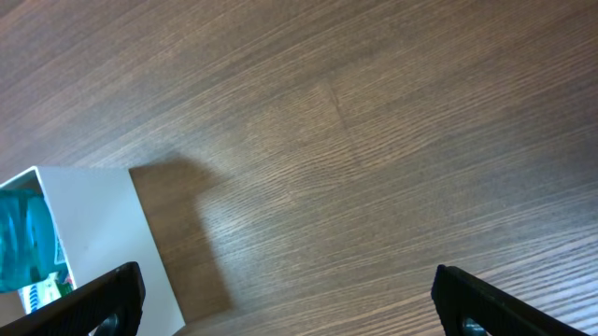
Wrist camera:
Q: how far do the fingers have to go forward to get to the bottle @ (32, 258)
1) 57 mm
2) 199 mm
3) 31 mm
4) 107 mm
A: 4) 107 mm
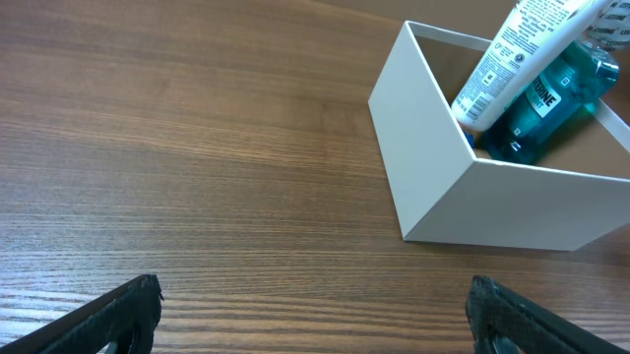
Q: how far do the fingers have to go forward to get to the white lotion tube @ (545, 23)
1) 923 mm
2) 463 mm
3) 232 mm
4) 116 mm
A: 3) 232 mm
